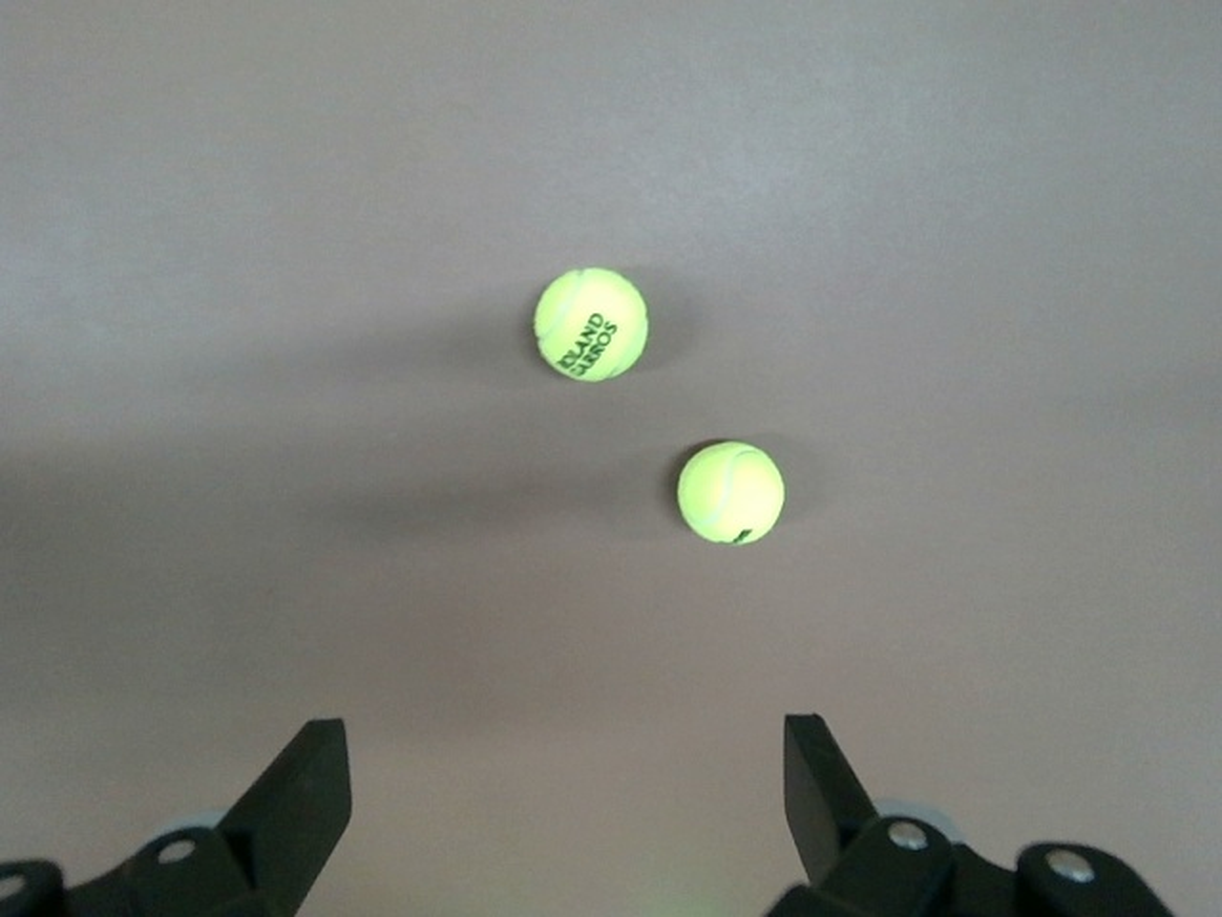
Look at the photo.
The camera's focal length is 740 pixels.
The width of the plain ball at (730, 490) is 69mm.
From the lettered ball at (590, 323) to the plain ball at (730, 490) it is 134mm.
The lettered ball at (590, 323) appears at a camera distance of 428mm.
